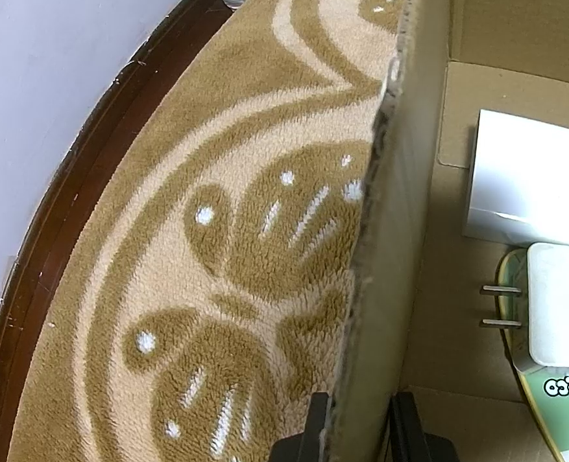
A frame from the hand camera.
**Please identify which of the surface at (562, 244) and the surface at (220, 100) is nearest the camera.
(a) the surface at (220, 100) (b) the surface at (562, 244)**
b

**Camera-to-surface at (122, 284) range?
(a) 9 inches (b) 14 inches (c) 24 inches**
a

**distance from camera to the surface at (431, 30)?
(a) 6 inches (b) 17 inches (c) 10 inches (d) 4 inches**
d

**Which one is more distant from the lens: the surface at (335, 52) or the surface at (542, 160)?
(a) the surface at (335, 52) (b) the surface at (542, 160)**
a

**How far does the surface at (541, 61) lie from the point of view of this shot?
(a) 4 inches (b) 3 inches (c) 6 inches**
c

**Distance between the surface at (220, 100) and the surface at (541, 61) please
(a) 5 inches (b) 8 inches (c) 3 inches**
b

